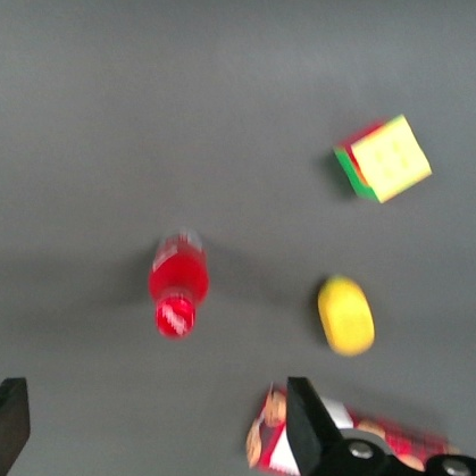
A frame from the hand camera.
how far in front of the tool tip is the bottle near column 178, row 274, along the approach around 203 millimeters
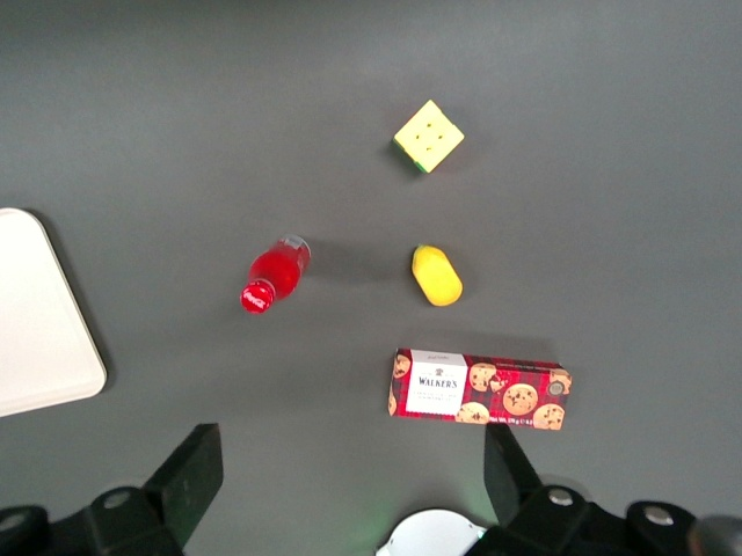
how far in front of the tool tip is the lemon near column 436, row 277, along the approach around 397 millimeters
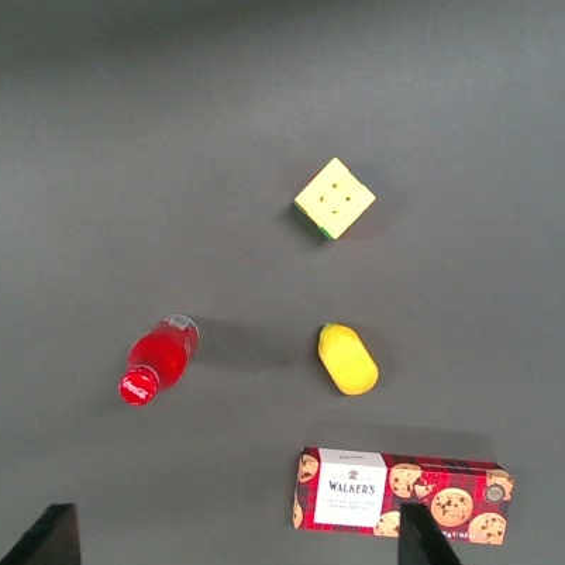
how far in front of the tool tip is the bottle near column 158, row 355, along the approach around 321 millimeters
